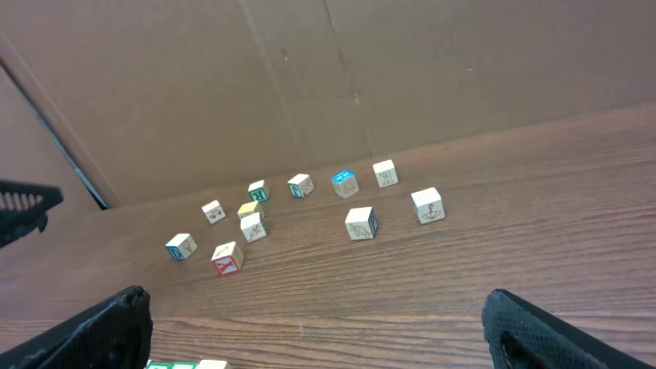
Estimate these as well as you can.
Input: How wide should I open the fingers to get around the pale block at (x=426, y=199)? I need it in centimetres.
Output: 3 cm
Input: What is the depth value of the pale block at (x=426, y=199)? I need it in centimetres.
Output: 40 cm
